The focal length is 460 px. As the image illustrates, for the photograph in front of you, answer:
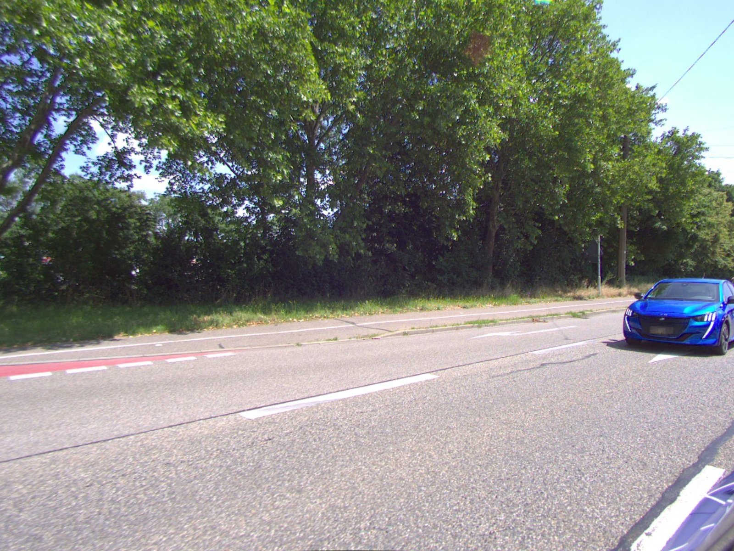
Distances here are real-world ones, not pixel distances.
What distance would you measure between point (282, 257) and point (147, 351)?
33.7ft

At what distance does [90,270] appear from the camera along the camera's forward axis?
55.4 feet

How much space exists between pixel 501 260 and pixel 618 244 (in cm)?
1043

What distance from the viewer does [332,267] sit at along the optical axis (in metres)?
19.8

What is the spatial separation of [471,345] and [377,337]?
2.28m

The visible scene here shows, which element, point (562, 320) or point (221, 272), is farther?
point (221, 272)

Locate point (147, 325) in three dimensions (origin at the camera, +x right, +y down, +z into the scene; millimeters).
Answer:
(-5100, 1118, 10414)

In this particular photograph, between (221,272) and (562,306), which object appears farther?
(562,306)

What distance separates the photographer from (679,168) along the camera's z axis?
35.4 metres

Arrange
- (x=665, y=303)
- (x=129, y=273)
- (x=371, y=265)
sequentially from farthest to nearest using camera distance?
(x=371, y=265)
(x=129, y=273)
(x=665, y=303)

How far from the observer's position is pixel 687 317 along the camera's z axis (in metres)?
8.98

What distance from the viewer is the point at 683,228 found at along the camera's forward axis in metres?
32.6

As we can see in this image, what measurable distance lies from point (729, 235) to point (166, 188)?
50334 mm

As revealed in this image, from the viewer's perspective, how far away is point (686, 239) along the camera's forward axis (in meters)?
35.7

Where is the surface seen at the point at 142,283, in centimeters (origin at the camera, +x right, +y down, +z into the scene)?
(-805, 26, 1611)

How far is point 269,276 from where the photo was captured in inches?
712

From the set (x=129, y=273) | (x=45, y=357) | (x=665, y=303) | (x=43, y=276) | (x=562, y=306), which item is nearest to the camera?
(x=45, y=357)

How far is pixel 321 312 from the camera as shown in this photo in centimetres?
1363

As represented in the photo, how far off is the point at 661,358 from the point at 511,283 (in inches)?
744

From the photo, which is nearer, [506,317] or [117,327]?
[117,327]

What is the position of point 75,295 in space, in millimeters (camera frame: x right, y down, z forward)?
(-9762, 631, 14964)

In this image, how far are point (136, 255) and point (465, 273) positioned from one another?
16045 mm

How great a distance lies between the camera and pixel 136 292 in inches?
631
